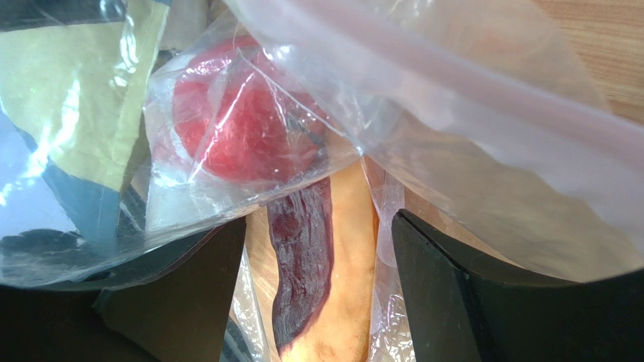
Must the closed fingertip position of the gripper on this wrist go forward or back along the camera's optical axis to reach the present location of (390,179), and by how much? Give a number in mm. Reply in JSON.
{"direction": "forward", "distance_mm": 25}

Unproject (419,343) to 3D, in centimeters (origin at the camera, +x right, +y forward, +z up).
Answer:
(3.5, 10.9, -5.5)

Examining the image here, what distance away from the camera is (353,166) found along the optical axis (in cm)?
16.8

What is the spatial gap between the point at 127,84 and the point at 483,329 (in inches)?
13.60

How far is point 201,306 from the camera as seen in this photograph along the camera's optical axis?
0.320ft

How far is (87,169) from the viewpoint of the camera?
1.103 feet

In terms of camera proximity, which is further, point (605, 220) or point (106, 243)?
point (106, 243)

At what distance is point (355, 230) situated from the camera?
16.2 cm

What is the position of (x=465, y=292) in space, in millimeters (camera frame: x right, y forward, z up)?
(34, 74, -26)

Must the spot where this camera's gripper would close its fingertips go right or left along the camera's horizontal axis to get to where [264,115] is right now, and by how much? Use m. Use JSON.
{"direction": "left", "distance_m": 0.029}

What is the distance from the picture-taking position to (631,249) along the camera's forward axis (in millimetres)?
133

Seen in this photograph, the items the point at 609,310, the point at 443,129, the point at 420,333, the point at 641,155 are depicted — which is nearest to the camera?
the point at 609,310

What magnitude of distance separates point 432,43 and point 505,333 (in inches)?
6.61

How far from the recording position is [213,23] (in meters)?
0.34

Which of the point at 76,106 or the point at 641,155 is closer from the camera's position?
the point at 641,155

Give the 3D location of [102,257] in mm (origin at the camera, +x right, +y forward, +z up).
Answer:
(-250, 374, -91)

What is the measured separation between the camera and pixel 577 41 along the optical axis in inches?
5.68

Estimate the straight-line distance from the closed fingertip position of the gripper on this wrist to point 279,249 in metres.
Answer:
0.04

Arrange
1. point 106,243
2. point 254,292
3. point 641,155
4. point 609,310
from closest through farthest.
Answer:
point 609,310 → point 641,155 → point 254,292 → point 106,243

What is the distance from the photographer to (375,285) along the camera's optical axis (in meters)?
0.16

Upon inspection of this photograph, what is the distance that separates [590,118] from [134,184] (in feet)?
1.24

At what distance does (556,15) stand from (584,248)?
10.7 cm

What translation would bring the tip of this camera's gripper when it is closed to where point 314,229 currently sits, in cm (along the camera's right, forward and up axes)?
(-0.1, 2.1, -0.9)

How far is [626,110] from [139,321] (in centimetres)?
18.7

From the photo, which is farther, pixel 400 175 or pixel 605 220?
pixel 400 175

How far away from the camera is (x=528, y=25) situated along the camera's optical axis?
0.16 m

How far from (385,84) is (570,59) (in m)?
0.09
